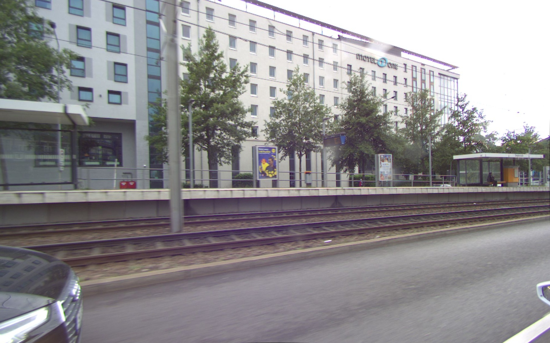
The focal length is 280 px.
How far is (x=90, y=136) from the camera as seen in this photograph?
1157 inches

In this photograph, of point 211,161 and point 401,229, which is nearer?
point 401,229

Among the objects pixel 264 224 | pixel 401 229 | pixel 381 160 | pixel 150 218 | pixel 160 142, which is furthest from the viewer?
pixel 160 142

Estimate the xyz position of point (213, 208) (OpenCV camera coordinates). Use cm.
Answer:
(-292, 156, 1297)

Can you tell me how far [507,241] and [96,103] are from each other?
32537 mm

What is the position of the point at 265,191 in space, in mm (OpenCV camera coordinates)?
(-532, 821, 13469)

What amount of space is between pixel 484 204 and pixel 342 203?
893 cm

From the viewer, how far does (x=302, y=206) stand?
1530 cm

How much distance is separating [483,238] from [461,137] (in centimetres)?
4332

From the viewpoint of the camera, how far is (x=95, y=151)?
97.3 feet

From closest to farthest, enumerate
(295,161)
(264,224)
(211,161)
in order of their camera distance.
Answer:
(264,224), (211,161), (295,161)

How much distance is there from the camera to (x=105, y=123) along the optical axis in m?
30.0

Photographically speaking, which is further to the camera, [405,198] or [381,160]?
[381,160]

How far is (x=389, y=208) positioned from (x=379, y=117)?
21329mm

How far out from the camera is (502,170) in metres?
28.1

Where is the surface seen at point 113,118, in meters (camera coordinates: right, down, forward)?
(-17.12, -5.55, 29.45)

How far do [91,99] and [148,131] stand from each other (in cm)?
573

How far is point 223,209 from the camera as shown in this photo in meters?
13.2

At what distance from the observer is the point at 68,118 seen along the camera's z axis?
1111 cm

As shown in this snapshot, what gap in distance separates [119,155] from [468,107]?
1945 inches

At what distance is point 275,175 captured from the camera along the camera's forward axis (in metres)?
16.3

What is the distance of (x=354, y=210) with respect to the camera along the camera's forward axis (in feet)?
43.3

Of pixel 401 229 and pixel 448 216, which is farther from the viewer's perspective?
pixel 448 216
